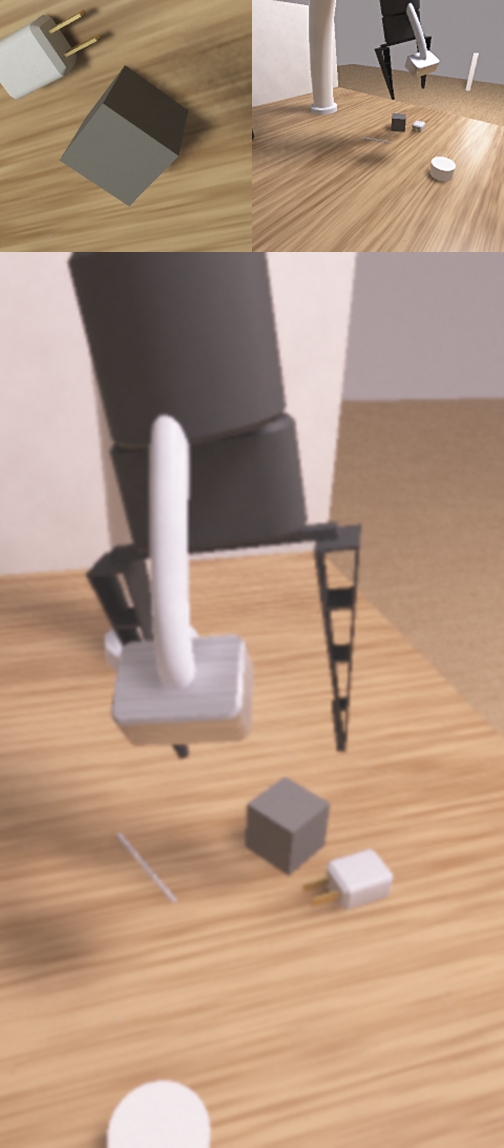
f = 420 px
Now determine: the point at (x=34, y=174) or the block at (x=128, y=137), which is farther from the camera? The farther one is the point at (x=34, y=174).
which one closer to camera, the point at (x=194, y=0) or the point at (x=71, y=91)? Going with the point at (x=194, y=0).
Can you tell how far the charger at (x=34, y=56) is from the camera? 19.3 cm.
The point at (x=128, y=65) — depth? 20.7 cm, roughly.
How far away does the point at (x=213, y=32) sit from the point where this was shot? It's 18.8 cm away.
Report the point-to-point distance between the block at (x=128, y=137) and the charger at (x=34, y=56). I get 5.7 cm.
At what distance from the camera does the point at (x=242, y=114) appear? Its depth is about 20.7 cm.
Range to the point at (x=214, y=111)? Roughly 21.0 cm from the viewpoint.
